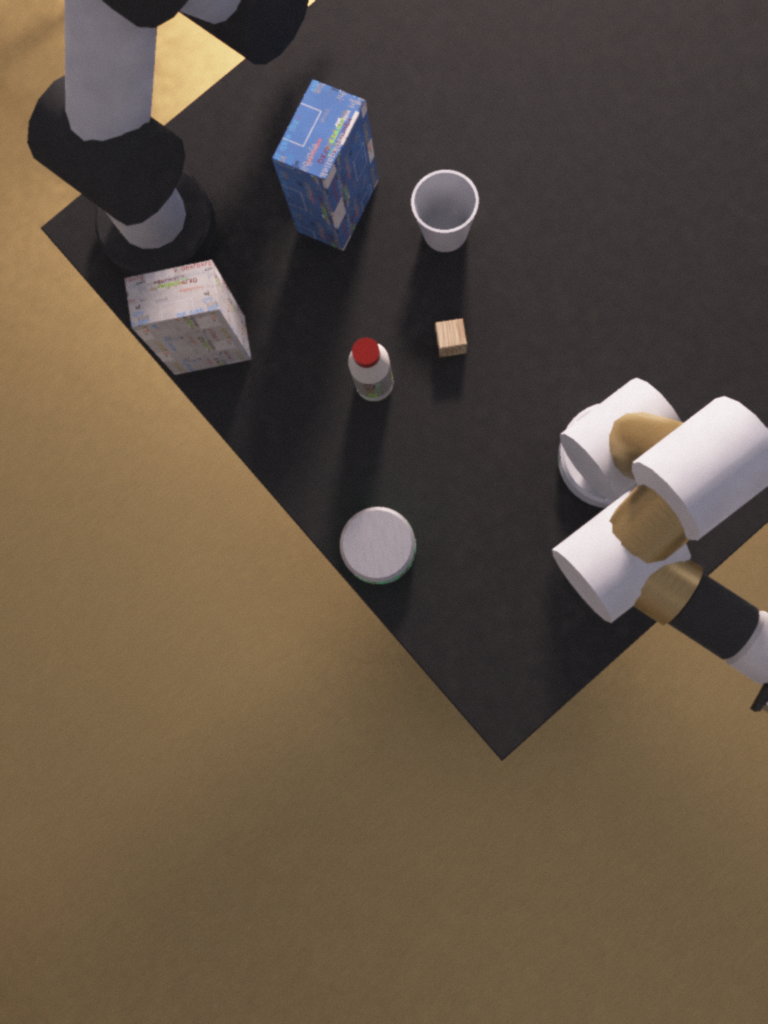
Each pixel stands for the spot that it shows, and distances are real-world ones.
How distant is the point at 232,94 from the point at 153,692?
47.28 inches

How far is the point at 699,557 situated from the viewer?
1116mm

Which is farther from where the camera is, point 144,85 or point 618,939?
point 618,939

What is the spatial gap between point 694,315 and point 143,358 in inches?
51.56

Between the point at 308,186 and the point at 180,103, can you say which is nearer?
the point at 308,186

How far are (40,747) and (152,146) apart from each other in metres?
1.390

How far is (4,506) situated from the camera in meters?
2.093

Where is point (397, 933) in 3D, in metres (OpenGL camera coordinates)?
(0.026, -0.808, -1.896)

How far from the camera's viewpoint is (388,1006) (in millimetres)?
1875

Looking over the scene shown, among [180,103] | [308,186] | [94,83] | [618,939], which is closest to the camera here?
[94,83]

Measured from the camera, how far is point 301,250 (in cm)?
121.2

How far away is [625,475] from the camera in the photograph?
3.300 ft

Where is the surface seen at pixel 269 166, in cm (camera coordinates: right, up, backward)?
(-14.3, 43.1, -123.3)

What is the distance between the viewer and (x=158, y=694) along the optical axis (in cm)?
200.4

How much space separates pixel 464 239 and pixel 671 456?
0.454m

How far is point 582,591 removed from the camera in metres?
0.977

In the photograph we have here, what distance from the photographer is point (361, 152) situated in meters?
1.110
